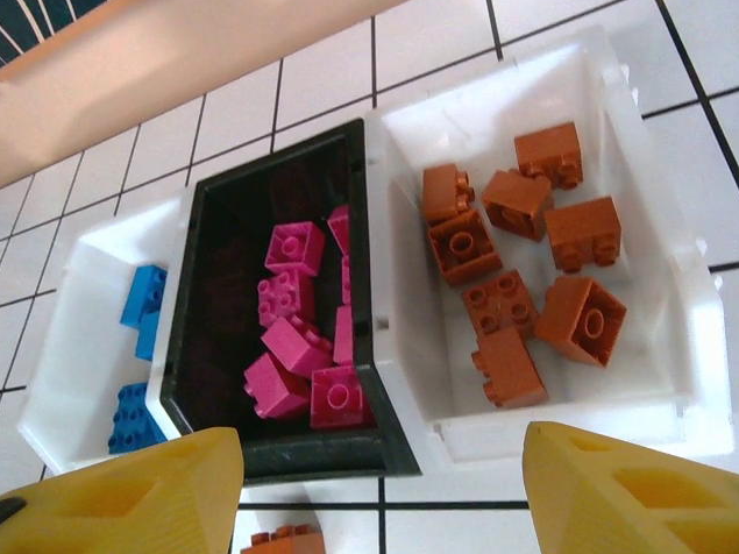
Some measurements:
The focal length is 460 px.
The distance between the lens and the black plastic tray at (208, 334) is 10 in.
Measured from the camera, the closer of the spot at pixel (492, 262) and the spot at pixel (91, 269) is the spot at pixel (492, 262).
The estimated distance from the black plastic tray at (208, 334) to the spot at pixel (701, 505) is 10 in.
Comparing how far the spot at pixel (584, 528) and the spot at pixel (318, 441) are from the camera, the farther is the spot at pixel (318, 441).
